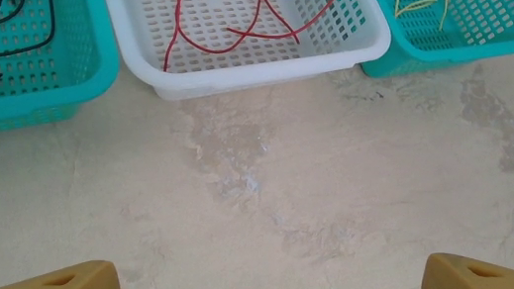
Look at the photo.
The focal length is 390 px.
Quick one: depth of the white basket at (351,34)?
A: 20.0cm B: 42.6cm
B
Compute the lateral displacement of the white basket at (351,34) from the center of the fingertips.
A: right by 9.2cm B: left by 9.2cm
A
